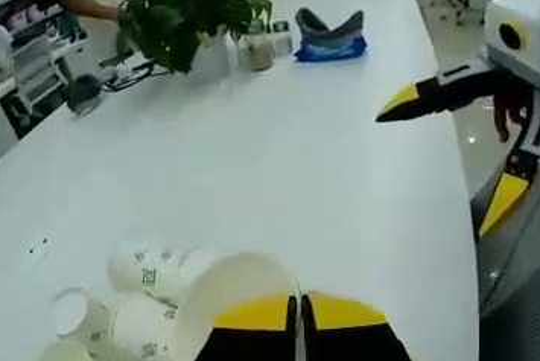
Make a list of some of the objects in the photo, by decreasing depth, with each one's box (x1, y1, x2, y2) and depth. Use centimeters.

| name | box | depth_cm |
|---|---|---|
| blue packet | [295, 37, 368, 62] | 77.3 |
| white paper cup | [108, 245, 183, 299] | 27.1 |
| white paper cup | [52, 288, 111, 349] | 20.1 |

